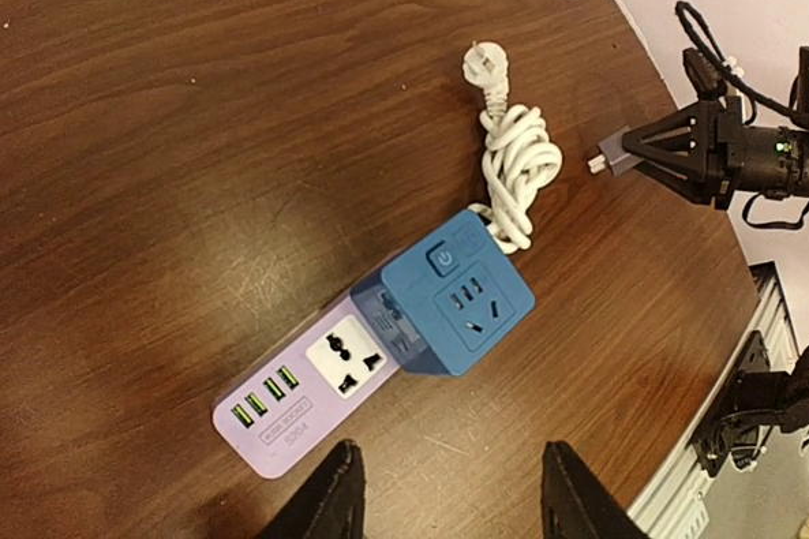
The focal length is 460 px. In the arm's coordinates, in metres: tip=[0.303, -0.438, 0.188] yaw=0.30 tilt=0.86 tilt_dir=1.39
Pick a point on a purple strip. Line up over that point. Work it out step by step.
Purple strip: at (280, 420)
Spot straight below the gripper: (315, 403)
Offset right in the picture ≈ -0.018 m
Offset up in the picture ≈ -0.010 m
Picture right, in the arm's axes = (cos(yaw), sin(yaw)) = (cos(0.30), sin(0.30)) = (0.955, 0.296)
Picture up, in the arm's axes = (-sin(yaw), cos(yaw)) = (-0.296, 0.955)
Move = offset right * picture right + offset up * picture up = -0.018 * (0.955, 0.296) + (-0.010) * (-0.296, 0.955) = (-0.014, -0.015) m
Goal = tip + move = (0.303, -0.438) + (-0.014, -0.015) = (0.289, -0.453) m
Length of the move = sqrt((-0.014)^2 + (-0.015)^2) = 0.021 m
Lined up already (within 0.02 m)? 0.021 >= 0.02, so no
